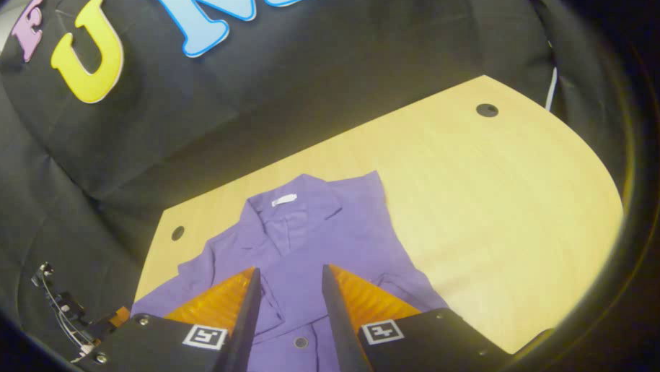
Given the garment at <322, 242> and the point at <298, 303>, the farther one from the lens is the garment at <322, 242>.
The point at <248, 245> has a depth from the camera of 43.2cm.
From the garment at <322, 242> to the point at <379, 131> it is 33.7cm.
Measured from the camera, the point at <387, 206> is 40.3cm away.
